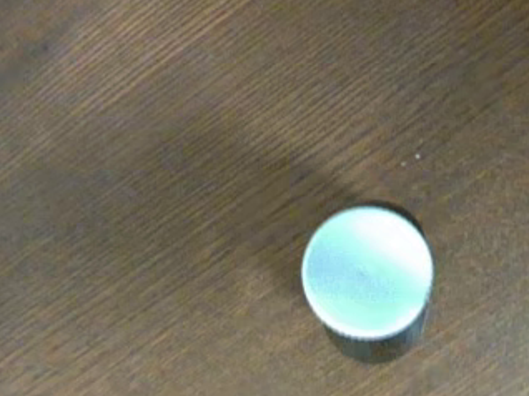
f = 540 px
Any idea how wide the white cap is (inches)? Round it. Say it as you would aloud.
One inch
